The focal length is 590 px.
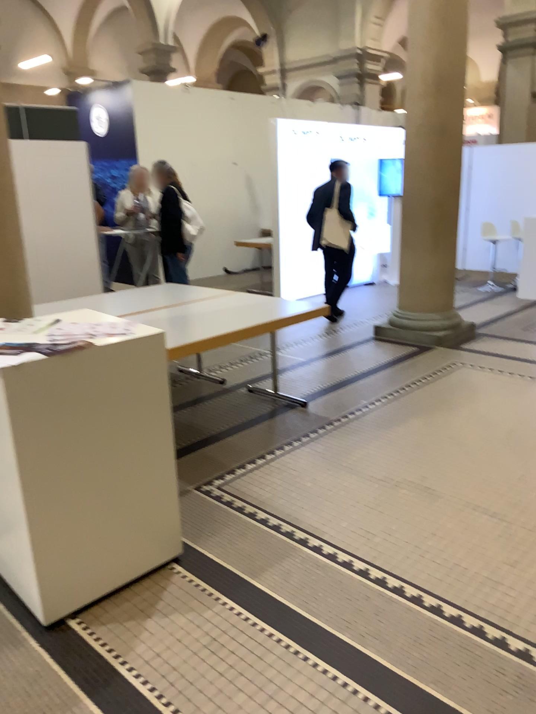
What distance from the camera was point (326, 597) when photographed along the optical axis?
224 cm

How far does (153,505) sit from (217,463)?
105 cm

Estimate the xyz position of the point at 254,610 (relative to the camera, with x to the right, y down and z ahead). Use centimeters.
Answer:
(-6, 94, 218)

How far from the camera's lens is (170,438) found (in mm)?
2365

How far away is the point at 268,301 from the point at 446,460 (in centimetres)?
149

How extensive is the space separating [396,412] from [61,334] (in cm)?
246

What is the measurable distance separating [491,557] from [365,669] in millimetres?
820

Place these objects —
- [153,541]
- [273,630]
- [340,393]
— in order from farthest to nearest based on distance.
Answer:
[340,393], [153,541], [273,630]

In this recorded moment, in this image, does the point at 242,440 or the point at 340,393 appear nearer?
the point at 242,440

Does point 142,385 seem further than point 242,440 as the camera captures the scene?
No

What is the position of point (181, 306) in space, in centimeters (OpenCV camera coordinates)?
(-55, -30, 371)

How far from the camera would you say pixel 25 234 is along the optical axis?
416cm

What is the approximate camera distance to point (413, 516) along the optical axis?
9.00 feet

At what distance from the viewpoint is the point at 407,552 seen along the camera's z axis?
2.48 meters

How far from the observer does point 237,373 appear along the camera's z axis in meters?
4.86

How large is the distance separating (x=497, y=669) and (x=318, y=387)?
2737mm

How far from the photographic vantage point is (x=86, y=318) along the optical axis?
2516 mm

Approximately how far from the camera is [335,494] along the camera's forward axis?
9.74 ft

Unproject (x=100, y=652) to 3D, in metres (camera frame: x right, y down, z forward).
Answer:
(-0.57, 1.01, 2.01)

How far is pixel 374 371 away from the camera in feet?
15.9

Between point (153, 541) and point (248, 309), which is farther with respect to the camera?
point (248, 309)

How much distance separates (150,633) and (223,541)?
0.58 metres

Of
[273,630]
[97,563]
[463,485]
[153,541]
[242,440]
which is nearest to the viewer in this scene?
[273,630]
